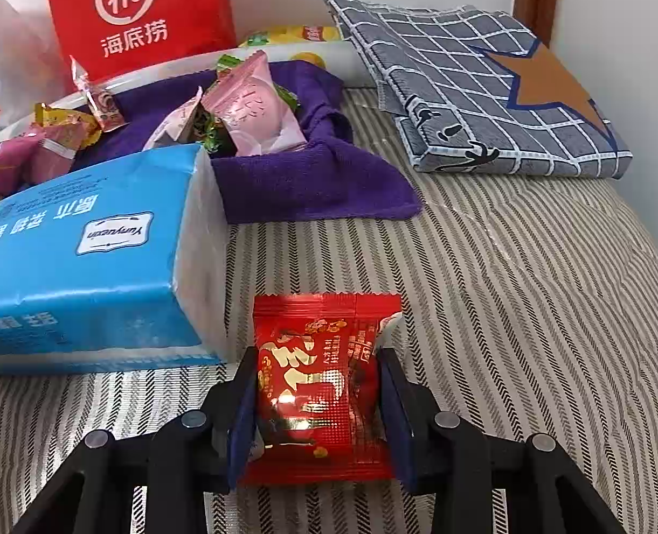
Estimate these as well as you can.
Q1. how far past the point at (315, 280) is the point at (516, 64), depth-wise
A1. 13 cm

Q2. Tell me the distance from the viewpoint to the point at (46, 331).
A2. 8 cm

Q3. does the point at (117, 61) exceed 70 cm in distance from the camera
A3. no

Q4. For this image, determine the depth of the point at (130, 272).
A4. 8 cm

Q5. Estimate depth: the point at (206, 293).
A5. 11 cm

Q6. Determine the distance from the point at (315, 280) to the point at (207, 143).
A6. 13 cm

Q7. Distance, the point at (206, 293) to the point at (516, 64)?
A7. 39 cm

